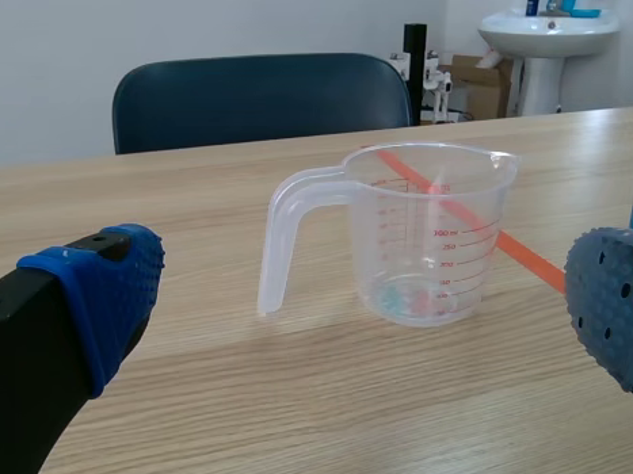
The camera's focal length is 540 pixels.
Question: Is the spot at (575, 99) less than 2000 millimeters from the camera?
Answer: no

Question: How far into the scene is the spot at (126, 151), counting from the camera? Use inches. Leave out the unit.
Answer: 28.3

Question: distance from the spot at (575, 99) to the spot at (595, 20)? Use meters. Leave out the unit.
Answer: 0.340

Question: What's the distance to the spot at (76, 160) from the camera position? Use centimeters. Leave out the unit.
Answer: 59.2

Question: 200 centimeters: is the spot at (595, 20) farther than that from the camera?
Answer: yes

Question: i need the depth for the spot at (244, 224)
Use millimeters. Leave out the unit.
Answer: 438

